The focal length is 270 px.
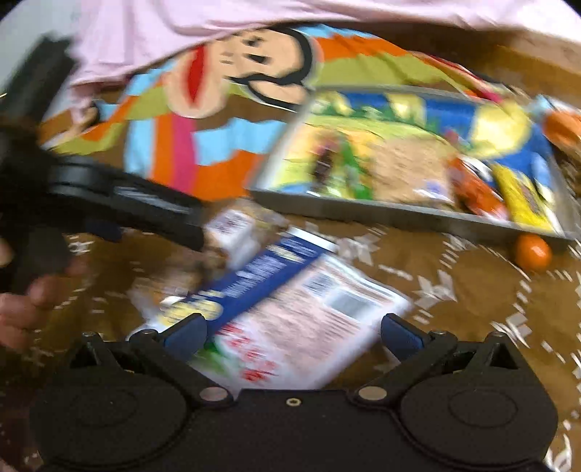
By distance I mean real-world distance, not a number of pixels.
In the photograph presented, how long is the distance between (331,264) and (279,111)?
277 millimetres

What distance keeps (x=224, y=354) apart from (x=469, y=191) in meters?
0.24

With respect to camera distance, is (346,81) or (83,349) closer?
(83,349)

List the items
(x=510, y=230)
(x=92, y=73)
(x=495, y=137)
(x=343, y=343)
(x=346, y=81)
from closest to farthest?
(x=343, y=343) < (x=510, y=230) < (x=495, y=137) < (x=346, y=81) < (x=92, y=73)

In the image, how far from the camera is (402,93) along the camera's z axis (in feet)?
1.13

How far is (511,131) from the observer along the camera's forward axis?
0.27 meters

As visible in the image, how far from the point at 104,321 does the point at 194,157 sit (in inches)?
10.42

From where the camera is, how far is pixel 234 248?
0.21 metres

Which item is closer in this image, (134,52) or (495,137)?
(495,137)

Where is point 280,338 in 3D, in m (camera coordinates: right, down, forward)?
(-0.008, 0.052, 0.156)

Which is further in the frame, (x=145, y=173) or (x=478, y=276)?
(x=145, y=173)

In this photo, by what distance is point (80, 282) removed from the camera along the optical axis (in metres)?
0.21

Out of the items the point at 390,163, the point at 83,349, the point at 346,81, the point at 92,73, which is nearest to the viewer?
the point at 83,349

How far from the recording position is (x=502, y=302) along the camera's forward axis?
15.4 centimetres

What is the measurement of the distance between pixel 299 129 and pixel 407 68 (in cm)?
24.2

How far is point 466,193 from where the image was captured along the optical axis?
0.673 feet

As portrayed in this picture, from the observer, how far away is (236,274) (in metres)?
0.20

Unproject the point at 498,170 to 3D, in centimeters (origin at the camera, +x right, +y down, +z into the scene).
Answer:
(23.1, -9.1, 23.0)

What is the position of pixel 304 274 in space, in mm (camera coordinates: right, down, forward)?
(9, 18, 208)

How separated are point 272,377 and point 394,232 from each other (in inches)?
6.41

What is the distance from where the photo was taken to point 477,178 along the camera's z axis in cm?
21.5

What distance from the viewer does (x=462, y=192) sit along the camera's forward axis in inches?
8.17

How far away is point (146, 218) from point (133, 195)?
0.01 metres
